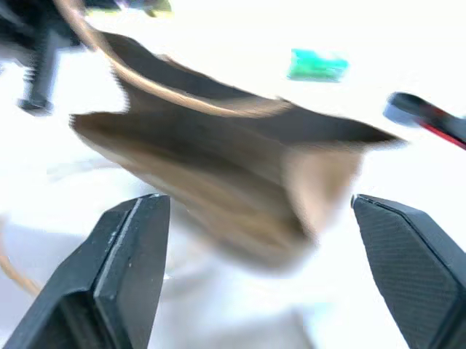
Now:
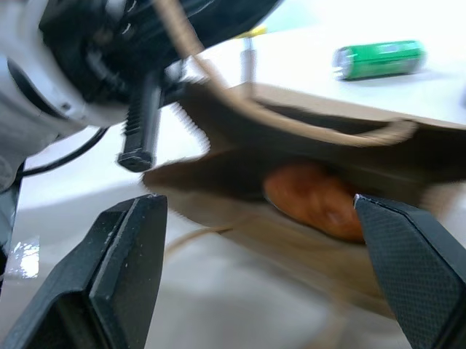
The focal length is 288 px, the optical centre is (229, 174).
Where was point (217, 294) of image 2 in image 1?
hidden
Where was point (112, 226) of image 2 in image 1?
on the gripper
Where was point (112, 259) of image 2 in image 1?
on the gripper
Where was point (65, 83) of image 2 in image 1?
out of view
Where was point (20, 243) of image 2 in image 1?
out of view
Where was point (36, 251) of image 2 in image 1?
out of view
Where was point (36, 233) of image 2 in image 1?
out of view
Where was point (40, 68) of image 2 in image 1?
out of view
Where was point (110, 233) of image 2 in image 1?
on the gripper
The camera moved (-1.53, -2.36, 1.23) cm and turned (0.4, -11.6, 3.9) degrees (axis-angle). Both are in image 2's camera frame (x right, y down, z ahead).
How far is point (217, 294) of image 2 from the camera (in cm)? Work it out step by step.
Match in image 1: hidden, so can't triangulate
Depth by eye: about 18.2 cm
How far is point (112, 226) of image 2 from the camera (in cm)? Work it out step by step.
Match in image 1: it moves with the camera, so can't triangulate
Depth by eye: about 7.0 cm
